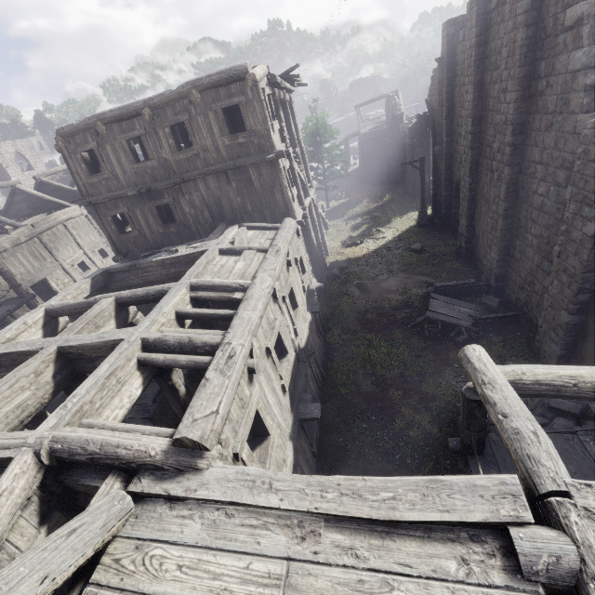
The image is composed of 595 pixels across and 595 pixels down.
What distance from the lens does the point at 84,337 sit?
252 inches

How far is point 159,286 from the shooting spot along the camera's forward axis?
7855mm

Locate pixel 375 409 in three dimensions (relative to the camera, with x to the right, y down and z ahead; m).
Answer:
(2.60, 3.75, 9.95)

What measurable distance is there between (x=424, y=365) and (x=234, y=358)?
860cm

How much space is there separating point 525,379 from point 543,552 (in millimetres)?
2791

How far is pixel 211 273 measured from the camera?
331 inches

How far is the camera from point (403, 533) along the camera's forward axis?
2.79 meters

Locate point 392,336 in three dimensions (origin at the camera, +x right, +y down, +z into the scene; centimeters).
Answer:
(417, 169, 1301)

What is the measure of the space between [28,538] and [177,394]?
10.1 feet

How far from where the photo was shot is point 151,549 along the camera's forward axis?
10.4 ft

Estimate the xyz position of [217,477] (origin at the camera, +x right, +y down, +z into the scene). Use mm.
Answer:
(-975, 2180, 3605)

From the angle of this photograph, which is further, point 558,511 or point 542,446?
point 542,446

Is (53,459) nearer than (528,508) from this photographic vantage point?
No

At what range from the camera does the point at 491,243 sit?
13.2 meters

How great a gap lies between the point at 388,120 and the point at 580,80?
26635 mm

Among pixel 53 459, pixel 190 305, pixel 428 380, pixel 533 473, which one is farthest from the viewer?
pixel 428 380

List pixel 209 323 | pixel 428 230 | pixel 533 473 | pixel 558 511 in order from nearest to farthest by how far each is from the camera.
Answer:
pixel 558 511 → pixel 533 473 → pixel 209 323 → pixel 428 230

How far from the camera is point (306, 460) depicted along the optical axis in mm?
7711

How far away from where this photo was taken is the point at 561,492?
2.66 meters

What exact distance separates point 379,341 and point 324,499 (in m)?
9.82

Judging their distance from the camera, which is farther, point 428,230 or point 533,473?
point 428,230

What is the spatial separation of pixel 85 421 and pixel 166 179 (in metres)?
11.3

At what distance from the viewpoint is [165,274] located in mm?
10391
